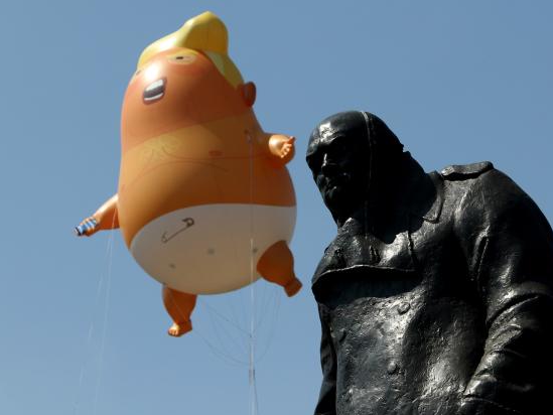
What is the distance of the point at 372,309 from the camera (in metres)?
5.02

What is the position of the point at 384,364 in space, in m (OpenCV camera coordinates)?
(0.42, 0.61, 4.85)

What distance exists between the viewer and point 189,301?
81.1 ft

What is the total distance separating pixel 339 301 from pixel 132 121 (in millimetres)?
17541

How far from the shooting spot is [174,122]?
856 inches

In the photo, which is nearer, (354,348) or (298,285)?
(354,348)

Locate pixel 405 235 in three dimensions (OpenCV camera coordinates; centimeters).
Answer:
(52, 11, 505)

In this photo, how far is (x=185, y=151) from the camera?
70.2 ft

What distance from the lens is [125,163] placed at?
22.6 metres

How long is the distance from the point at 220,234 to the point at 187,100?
2.48 metres

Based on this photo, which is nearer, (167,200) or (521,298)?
(521,298)

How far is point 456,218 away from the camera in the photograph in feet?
16.2

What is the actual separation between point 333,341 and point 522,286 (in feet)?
3.14

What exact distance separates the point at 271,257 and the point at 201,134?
270cm

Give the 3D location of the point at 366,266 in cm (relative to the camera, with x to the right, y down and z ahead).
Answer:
(36, 24, 508)

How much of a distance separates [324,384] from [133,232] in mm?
16996

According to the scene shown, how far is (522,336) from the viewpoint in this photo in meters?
4.48

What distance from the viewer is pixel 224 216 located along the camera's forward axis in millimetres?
21241

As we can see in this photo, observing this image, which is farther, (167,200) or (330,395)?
(167,200)

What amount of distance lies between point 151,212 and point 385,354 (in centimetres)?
1675

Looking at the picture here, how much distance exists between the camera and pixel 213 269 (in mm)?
21721
